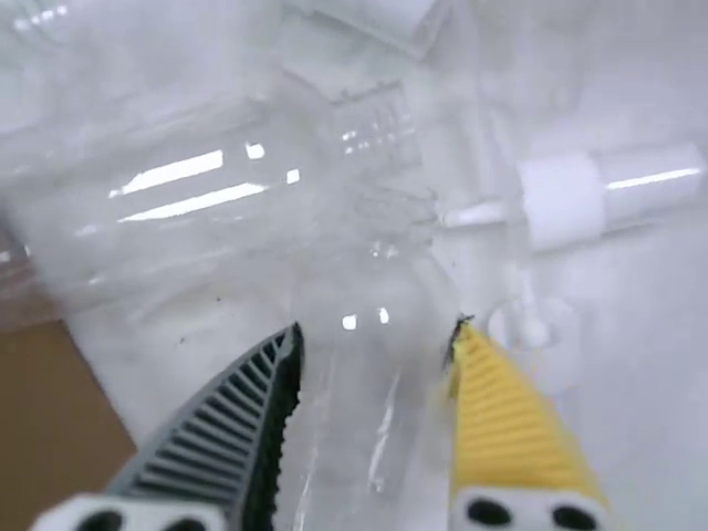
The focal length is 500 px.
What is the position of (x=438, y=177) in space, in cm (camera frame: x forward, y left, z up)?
(13.5, -2.2, 2.5)

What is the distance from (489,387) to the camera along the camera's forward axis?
10.2 centimetres

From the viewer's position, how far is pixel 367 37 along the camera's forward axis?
122 millimetres

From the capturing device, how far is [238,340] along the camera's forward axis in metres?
0.16

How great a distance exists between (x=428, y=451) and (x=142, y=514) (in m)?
0.12

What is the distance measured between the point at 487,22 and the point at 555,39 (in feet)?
0.06

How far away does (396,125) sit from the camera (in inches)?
5.13

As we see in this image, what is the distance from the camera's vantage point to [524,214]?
0.445 ft

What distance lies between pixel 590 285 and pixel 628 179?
0.105ft

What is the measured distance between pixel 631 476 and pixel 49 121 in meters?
0.21

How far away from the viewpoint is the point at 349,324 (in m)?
0.15

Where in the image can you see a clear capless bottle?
[377, 388]

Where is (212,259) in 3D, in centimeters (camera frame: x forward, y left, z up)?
(14.5, 4.2, 0.3)

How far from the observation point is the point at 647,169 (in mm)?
127

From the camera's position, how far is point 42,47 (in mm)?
125

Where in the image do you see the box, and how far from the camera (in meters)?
[43, 430], 0.136 meters
